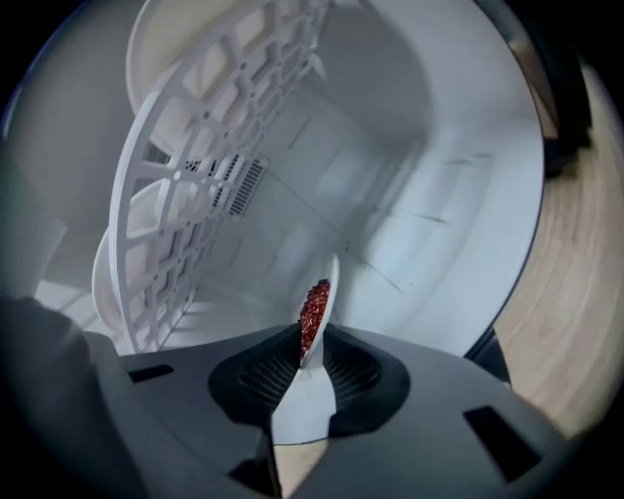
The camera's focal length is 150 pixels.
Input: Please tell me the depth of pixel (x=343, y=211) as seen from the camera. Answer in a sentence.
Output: The estimated depth of pixel (x=343, y=211) from the camera is 21.4 centimetres.
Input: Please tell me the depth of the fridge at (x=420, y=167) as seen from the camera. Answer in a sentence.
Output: The estimated depth of the fridge at (x=420, y=167) from the camera is 12.9 centimetres.
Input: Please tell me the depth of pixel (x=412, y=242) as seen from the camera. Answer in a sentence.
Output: The estimated depth of pixel (x=412, y=242) from the camera is 11.0 centimetres.
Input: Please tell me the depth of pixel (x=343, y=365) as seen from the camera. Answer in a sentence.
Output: The estimated depth of pixel (x=343, y=365) from the camera is 8.1 centimetres.
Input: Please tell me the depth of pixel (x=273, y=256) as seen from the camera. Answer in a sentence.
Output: The estimated depth of pixel (x=273, y=256) from the camera is 22.3 centimetres.
